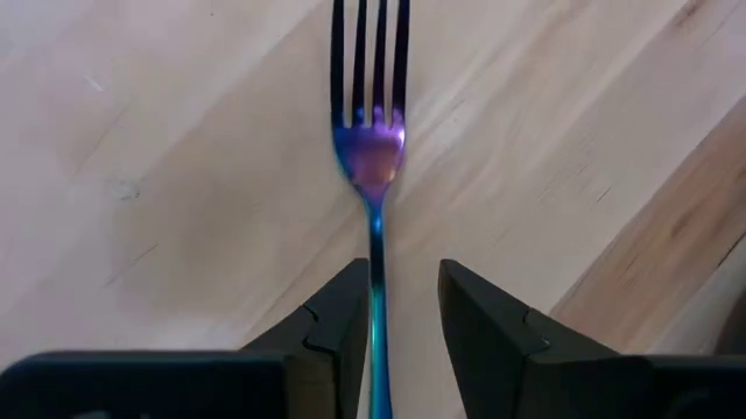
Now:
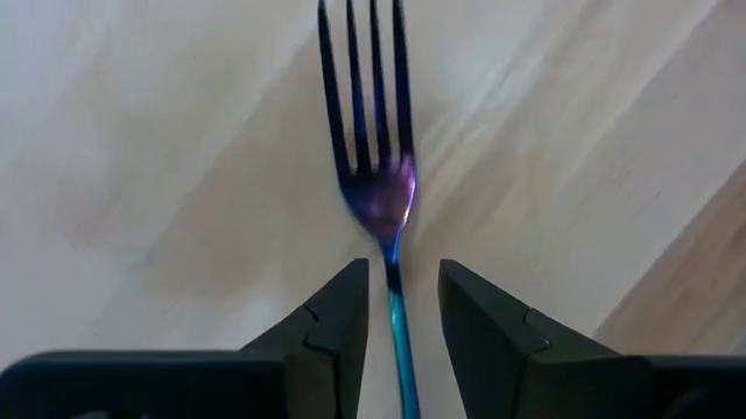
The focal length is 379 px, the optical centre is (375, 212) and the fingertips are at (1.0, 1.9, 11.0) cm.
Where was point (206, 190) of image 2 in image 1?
[204, 130]
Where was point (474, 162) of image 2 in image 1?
[458, 135]
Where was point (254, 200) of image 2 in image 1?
[249, 146]
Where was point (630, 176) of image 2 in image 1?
[591, 165]
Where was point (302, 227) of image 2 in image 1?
[292, 176]
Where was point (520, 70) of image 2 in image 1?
[504, 55]
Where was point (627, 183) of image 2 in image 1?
[588, 171]
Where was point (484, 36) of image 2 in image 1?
[475, 24]
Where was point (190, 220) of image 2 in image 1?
[184, 158]
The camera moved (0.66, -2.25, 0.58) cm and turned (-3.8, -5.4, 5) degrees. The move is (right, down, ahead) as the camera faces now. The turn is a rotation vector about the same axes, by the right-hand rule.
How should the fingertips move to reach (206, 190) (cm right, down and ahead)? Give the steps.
Same point in image 1: (204, 130)
Lens distortion: small
Without the rotation = (204, 130) rotated by (3.8, 5.4, -5) degrees = (236, 120)
Disparity in y = 120 - 190 = -70 px
Pixels from centre = 120 - 212 = -92 px
Depth = (focal length * move down - pixels from centre * move ahead) / disparity = (379 * (-2.25) - (-92) * 0.58) / (-70) = (-852.75 - (-53.36)) / (-70) = -799.39 / (-70) = 11.4 cm
Right of the camera = (x - centre x) * depth / focal length = (206 - 375) * 11.4 / 379 = -5.1 cm
Down from the camera = (y - centre y) * depth / focal length = (190 - 212) * 11.4 / 379 = -0.7 cm
From the fingertips = (right, down, depth) - fingertips = (-5.1, -0.7, 11.4) - (1.0, 1.9, 11.0) = (-6.1, -2.6, 0.4) cm
Between the fingers? no
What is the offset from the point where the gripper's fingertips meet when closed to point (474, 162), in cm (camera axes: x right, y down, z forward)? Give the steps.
Same point in image 1: (458, 135)
Lens distortion: small
Without the rotation = (458, 135) rotated by (3.8, 5.4, -5) degrees = (490, 97)
Disparity in y = 97 - 162 = -65 px
Pixels from centre = 97 - 212 = -115 px
Depth = (focal length * move down - pixels from centre * move ahead) / disparity = (379 * (-2.25) - (-115) * 0.58) / (-65) = (-852.75 - (-66.7)) / (-65) = -786.05 / (-65) = 12.1 cm
Right of the camera = (x - centre x) * depth / focal length = (474 - 375) * 12.1 / 379 = 3.2 cm
Down from the camera = (y - centre y) * depth / focal length = (162 - 212) * 12.1 / 379 = -1.6 cm
From the fingertips = (right, down, depth) - fingertips = (3.2, -1.6, 12.1) - (1.0, 1.9, 11.0) = (2.2, -3.5, 1.1) cm
Between the fingers? no
